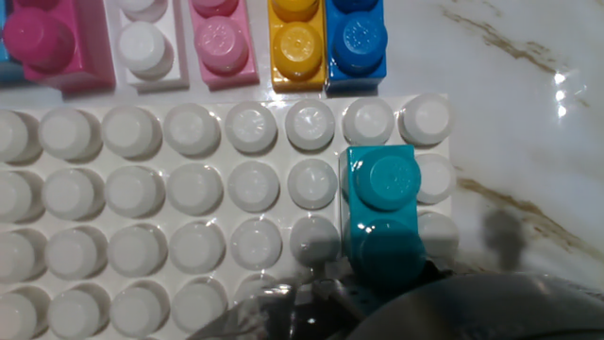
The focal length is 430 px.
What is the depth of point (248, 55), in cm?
24.2
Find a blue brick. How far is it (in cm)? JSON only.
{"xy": [357, 36], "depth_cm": 21.2}
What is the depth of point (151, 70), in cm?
22.8
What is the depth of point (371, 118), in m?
0.23
